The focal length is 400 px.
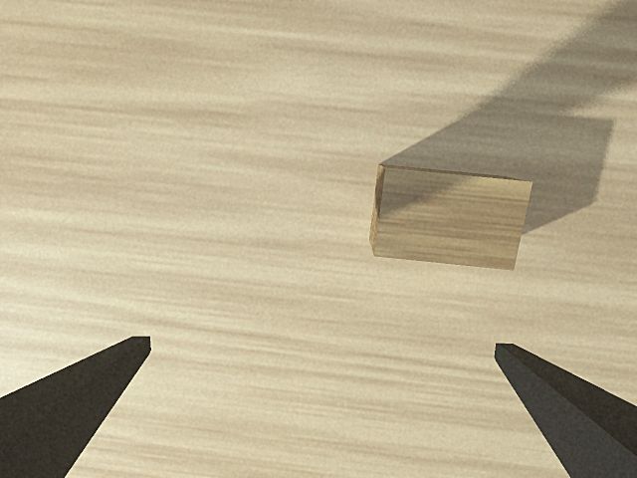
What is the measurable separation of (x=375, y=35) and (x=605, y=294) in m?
0.138

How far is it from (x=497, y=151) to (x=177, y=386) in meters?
0.171

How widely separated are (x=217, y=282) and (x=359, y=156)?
0.262 ft

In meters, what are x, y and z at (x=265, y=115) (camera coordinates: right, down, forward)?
(-0.021, -0.048, 0.156)

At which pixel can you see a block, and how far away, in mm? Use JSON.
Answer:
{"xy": [448, 216], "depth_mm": 135}

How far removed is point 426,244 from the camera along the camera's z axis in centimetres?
13.7

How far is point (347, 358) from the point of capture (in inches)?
7.00

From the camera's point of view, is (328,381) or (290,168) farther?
(328,381)

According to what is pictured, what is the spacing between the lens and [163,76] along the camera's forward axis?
15.5cm

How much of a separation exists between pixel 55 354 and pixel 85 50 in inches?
5.23

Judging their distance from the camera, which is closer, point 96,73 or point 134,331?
point 96,73

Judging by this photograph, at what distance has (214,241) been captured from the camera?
16.9 centimetres

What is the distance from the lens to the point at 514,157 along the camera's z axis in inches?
6.08

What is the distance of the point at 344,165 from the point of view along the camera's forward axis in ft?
0.520

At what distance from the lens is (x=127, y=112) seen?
0.158 metres

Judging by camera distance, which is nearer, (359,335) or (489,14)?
(489,14)

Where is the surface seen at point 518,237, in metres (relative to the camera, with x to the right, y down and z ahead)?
(0.067, -0.001, 0.135)

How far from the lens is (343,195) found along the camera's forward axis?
161 millimetres
